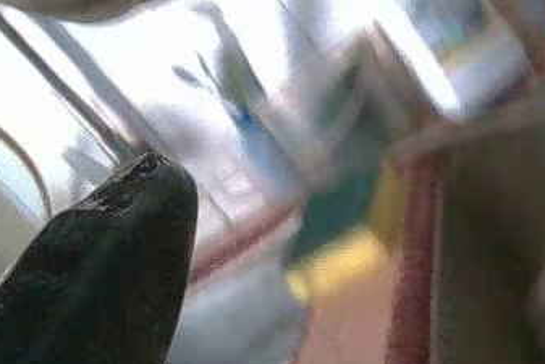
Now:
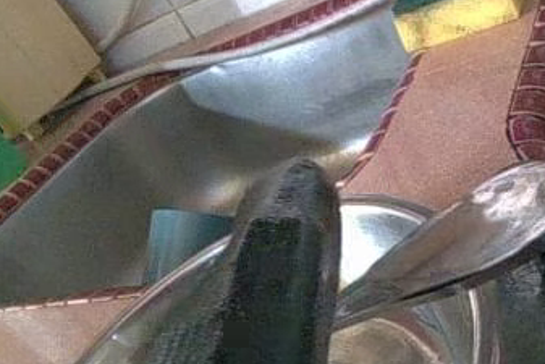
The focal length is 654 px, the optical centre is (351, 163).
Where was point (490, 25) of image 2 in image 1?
[366, 266]
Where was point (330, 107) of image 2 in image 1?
[254, 342]
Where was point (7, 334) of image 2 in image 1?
out of view
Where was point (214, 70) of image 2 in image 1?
hidden
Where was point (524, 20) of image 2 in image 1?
[391, 258]
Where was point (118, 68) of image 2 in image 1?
hidden
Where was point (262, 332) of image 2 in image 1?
on the gripper
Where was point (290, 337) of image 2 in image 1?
on the gripper
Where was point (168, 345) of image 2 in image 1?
on the gripper
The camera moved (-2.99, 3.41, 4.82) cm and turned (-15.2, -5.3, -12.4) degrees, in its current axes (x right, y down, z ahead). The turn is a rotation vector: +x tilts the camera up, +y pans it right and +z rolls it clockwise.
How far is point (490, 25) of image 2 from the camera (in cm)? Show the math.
In image 1: (366, 266)
Lens distortion: small
Corrected for the turn = (366, 266) rotated by (15.2, 5.3, 12.4) degrees = (423, 100)
Shift in y = 100 - 25 = 75 px
Pixels from centre = 100 - 163 = -63 px
Depth = (focal length * move down - pixels from centre * move ahead) / shift = (654 * 3.41 - (-63) * 4.82) / 75 = (2230.14 - (-303.66)) / 75 = 2533.8 / 75 = 33.8 cm
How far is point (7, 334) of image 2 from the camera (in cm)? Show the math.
In image 1: out of view, so can't triangulate
Depth: about 32.3 cm
